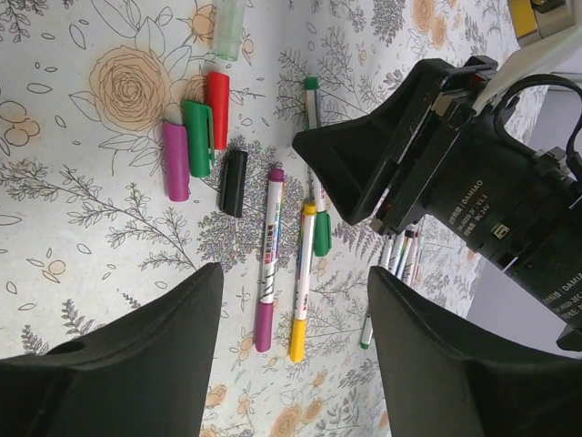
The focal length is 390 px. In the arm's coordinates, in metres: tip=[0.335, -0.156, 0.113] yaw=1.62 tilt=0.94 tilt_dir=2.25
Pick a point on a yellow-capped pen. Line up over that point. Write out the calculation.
Yellow-capped pen: at (310, 211)
Going straight down, the gripper lands at: (156, 209)
Offset right in the image ≈ 0.119 m
Offset up in the image ≈ -0.030 m
Image right, in the arm's axes = (cos(yaw), sin(yaw)) = (cos(1.62), sin(1.62)) = (-0.049, 0.999)
Image up, in the arm's axes = (-sin(yaw), cos(yaw)) = (-0.999, -0.049)
Move = offset right × image right + offset up × image up = 0.119 × (-0.049, 0.999) + (-0.030) × (-0.999, -0.049) = (0.024, 0.120) m
New position = tip + move = (0.335, -0.156) + (0.024, 0.120) = (0.359, -0.036) m
Distance to move = √(0.024² + 0.120²) = 0.122 m
Lined up to begin with (within 0.02 m)? 0.122 ≥ 0.02, so no
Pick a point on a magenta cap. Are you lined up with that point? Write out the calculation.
Magenta cap: at (174, 131)
Going straight down, the gripper lands at: (156, 209)
Offset right in the image ≈ 0.010 m
Offset up in the image ≈ 0.043 m
Image right, in the arm's axes = (cos(yaw), sin(yaw)) = (cos(1.62), sin(1.62)) = (-0.049, 0.999)
Image up, in the arm's axes = (-sin(yaw), cos(yaw)) = (-0.999, -0.049)
Move = offset right × image right + offset up × image up = 0.010 × (-0.049, 0.999) + 0.043 × (-0.999, -0.049) = (-0.043, 0.008) m
New position = tip + move = (0.335, -0.156) + (-0.043, 0.008) = (0.292, -0.148) m
Distance to move = √((-0.043)² + 0.008²) = 0.044 m
Lined up (within 0.02 m)? 0.044 ≥ 0.02, so no
